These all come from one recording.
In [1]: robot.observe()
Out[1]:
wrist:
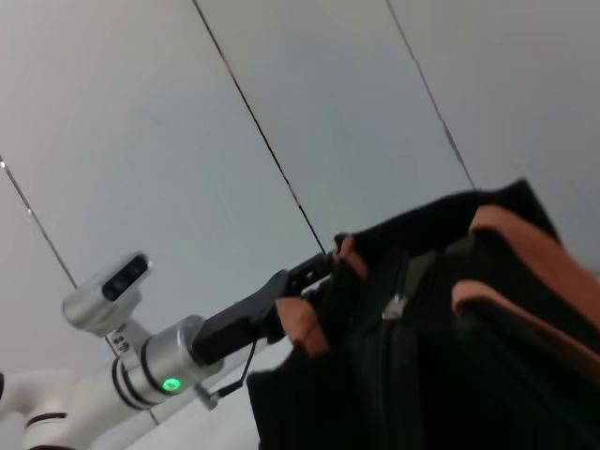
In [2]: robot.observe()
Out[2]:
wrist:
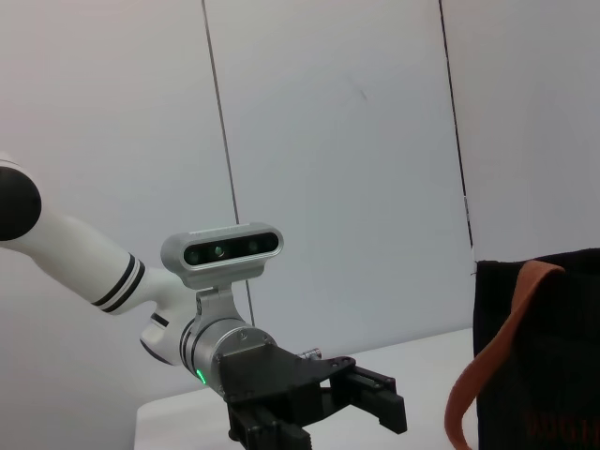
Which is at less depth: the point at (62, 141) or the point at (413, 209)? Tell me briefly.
the point at (62, 141)
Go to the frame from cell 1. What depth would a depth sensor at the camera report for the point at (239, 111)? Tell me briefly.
102.3cm.
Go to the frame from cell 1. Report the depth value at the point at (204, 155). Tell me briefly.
About 98.5cm from the camera.
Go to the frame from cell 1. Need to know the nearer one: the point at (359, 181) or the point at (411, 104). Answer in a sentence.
The point at (411, 104) is closer to the camera.
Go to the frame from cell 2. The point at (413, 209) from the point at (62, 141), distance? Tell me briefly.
56.5cm
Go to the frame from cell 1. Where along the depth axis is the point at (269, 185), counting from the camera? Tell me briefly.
About 103.3cm.
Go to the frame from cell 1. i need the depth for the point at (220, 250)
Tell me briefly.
Looks like 97.6cm.
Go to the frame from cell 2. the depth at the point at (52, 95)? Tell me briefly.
Around 82.9cm.
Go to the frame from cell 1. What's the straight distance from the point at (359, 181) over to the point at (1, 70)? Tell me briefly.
About 56.4cm apart.
